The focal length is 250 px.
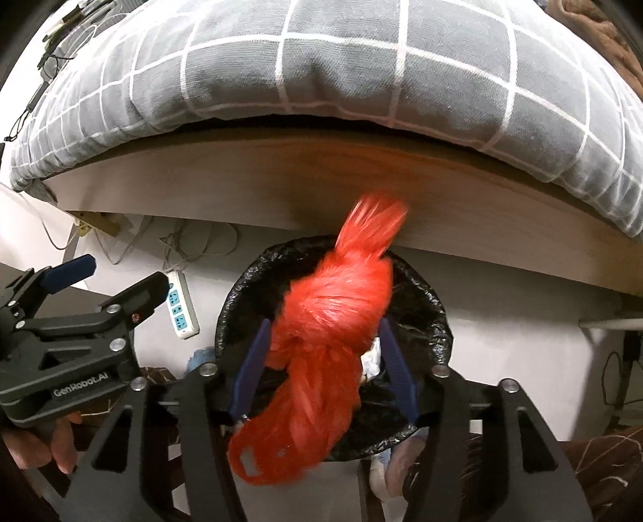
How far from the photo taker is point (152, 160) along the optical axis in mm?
173

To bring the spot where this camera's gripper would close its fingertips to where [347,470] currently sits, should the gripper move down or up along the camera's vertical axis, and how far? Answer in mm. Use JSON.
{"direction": "down", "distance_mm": 437}

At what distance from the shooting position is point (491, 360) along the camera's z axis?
457mm

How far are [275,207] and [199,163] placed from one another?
3.62 inches

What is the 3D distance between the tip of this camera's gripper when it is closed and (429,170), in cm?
11.7

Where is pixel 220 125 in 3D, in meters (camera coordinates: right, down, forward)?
(-0.076, -0.097, 0.145)

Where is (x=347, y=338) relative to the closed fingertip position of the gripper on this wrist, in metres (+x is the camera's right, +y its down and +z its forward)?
(0.010, 0.007, 0.007)

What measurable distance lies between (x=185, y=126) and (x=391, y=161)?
157 millimetres

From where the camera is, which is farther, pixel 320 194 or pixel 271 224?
pixel 271 224

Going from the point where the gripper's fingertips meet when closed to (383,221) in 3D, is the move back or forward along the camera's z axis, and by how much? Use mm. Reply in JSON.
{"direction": "forward", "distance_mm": 25}

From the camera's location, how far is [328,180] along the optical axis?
0.182 metres

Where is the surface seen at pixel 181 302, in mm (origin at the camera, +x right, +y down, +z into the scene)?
(-352, 99, 517)

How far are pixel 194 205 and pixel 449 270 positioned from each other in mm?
518

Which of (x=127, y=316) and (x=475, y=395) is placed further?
(x=127, y=316)

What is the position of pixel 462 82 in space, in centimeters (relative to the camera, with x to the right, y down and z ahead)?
(5.2, -6.9, 6.7)

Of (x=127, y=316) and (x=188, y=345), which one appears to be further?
(x=188, y=345)

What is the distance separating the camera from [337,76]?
0.077 meters

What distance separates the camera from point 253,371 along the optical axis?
3.35 inches

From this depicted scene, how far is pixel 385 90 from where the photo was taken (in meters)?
0.078

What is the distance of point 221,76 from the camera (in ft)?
0.253

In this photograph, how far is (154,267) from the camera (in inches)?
22.72

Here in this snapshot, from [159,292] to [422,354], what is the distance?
0.439ft

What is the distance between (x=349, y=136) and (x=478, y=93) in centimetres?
8.4

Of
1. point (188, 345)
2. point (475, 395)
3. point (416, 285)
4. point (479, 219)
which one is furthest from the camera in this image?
point (188, 345)

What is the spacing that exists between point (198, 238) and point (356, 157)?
564mm

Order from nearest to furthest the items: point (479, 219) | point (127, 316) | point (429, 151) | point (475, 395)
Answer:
1. point (475, 395)
2. point (127, 316)
3. point (429, 151)
4. point (479, 219)

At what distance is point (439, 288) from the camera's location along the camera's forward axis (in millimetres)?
513
